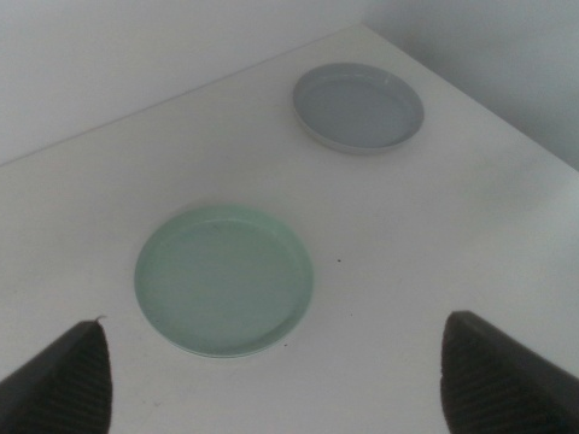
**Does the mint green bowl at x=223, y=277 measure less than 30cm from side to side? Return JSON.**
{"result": true}

